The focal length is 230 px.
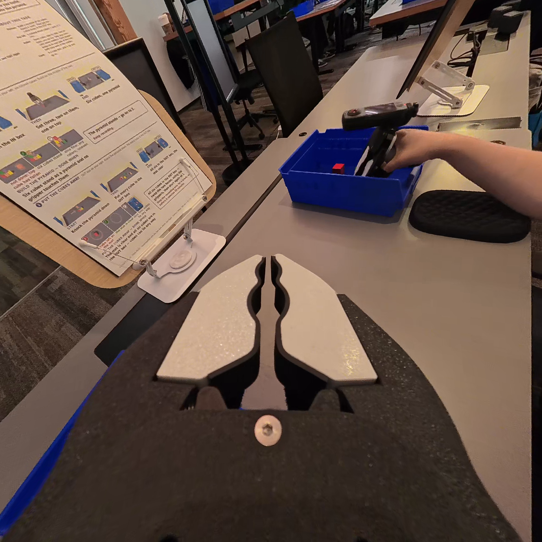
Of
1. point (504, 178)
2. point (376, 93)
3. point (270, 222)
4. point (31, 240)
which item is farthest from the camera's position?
point (376, 93)

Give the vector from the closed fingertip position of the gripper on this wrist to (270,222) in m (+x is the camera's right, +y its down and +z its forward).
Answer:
(0.001, -0.124, 0.472)

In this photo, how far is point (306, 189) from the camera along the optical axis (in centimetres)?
57.5

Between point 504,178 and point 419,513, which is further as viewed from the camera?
point 504,178

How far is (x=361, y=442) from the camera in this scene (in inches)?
1.89

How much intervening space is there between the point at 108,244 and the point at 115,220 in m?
0.044

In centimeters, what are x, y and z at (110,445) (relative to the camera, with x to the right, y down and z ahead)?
(-3.5, 3.8, 5.0)

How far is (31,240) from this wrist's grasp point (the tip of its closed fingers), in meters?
0.399

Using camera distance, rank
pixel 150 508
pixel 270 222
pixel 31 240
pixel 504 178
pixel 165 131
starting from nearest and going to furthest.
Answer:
pixel 150 508
pixel 31 240
pixel 504 178
pixel 165 131
pixel 270 222

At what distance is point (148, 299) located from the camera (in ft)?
1.825

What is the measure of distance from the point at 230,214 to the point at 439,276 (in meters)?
0.542

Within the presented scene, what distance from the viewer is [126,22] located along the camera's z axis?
2.131 meters

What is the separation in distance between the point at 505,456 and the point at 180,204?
2.006 ft

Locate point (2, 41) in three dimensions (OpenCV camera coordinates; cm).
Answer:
(-39.1, -33.3, 33.1)

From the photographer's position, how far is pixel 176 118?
0.964 metres

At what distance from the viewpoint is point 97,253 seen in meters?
0.384

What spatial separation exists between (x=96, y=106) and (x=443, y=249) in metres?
0.667

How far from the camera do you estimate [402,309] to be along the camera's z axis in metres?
0.382

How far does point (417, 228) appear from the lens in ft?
1.554

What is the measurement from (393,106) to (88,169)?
544mm

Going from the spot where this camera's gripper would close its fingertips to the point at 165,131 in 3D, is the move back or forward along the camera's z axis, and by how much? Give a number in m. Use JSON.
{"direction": "forward", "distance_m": 0.316}

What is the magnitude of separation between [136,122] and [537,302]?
2.798ft

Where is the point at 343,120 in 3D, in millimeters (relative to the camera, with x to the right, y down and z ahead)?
(139, -289, 436)

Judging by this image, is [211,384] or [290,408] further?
[290,408]

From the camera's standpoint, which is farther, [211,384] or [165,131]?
[165,131]

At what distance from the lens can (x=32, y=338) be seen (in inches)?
66.98

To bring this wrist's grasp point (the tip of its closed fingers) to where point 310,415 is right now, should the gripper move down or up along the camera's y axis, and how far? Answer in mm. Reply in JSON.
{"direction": "down", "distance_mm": 41}
